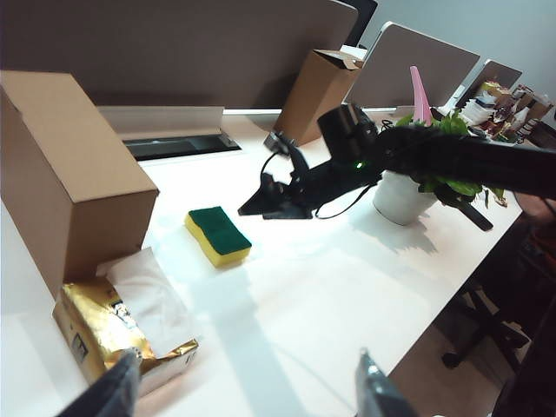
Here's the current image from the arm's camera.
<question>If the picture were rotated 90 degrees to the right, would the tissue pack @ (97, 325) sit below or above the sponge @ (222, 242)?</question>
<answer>above</answer>
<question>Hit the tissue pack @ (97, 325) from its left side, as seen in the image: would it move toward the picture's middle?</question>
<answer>yes</answer>
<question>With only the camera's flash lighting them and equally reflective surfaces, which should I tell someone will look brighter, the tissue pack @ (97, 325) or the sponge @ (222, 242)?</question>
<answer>the tissue pack</answer>
